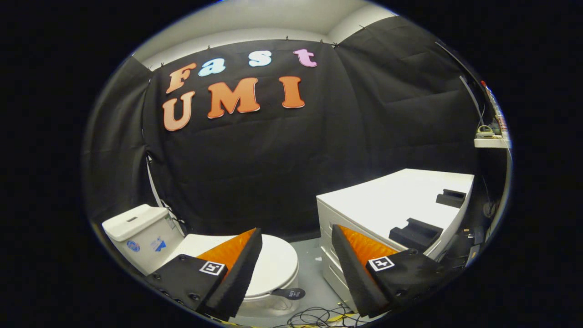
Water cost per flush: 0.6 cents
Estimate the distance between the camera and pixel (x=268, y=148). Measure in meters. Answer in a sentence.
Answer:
That's 1.049 meters.
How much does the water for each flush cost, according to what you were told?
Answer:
0.6 cents
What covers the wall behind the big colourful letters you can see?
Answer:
Black fabric
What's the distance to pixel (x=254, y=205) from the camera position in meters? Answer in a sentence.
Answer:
The camera is 1.121 meters from pixel (x=254, y=205).
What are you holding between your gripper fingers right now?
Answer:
Nothing
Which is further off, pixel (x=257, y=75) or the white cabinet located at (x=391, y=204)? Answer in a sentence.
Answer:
Pixel (x=257, y=75) sits farther back.
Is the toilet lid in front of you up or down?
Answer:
Down
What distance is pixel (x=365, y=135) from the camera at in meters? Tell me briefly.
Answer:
1.132 meters.
